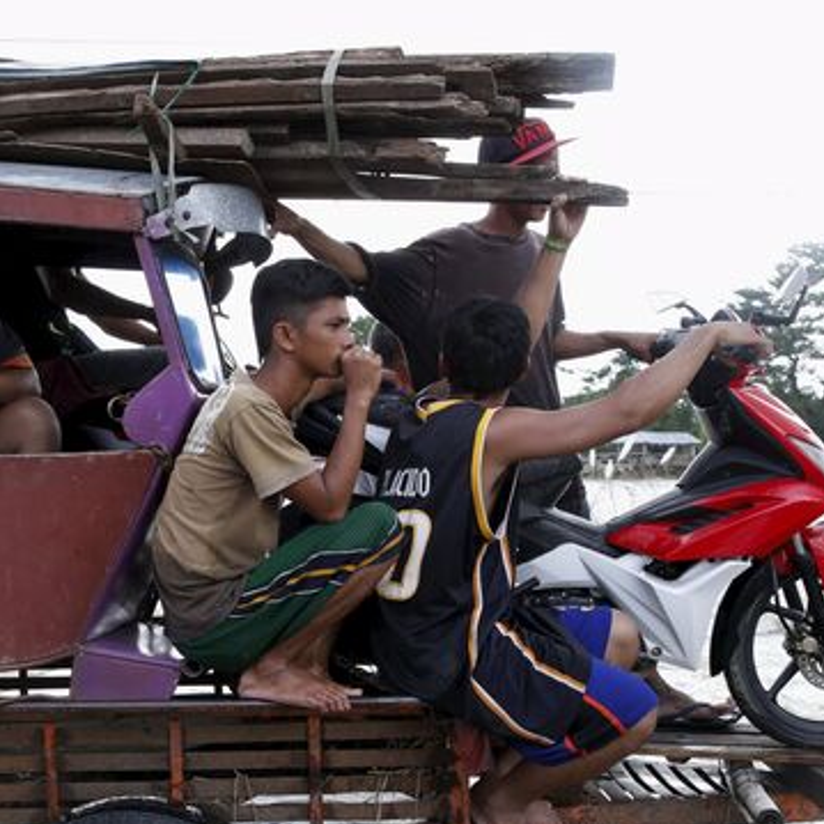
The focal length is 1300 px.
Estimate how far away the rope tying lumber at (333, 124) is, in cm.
336.9
